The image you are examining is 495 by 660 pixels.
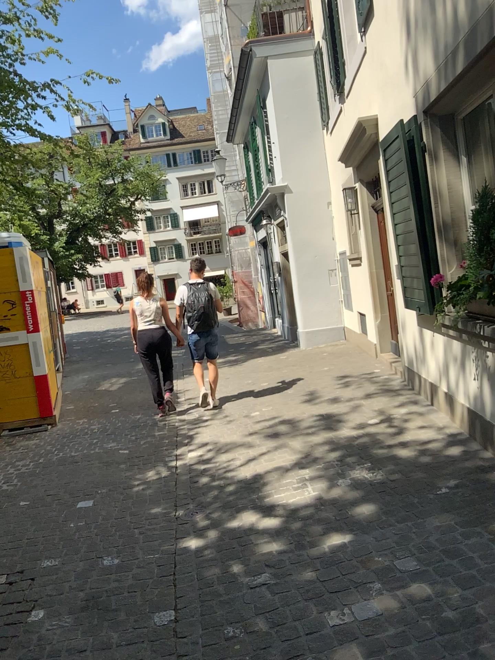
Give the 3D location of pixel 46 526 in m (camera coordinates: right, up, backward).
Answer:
(-1.33, -1.30, -3.62)

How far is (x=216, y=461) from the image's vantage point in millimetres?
4453

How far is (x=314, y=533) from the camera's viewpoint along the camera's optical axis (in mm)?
2984

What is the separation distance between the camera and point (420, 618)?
2156 millimetres

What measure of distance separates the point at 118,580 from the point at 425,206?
3.29 metres

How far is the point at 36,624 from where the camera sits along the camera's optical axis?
255 centimetres

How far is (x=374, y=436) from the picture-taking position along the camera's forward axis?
4383mm

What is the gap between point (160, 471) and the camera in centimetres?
439

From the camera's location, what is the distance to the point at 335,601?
237 centimetres

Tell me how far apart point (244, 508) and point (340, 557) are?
92cm

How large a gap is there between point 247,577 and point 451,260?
9.04 feet

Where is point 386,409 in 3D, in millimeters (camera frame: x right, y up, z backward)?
(1253, -742, -4988)

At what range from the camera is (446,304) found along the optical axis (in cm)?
425

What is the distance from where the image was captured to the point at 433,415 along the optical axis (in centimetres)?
458

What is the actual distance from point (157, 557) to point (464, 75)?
3.31 metres

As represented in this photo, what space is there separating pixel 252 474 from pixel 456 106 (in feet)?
9.76

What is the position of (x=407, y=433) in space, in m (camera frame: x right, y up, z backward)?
(1.23, -0.82, -4.28)

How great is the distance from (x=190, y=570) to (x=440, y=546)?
1.26 meters
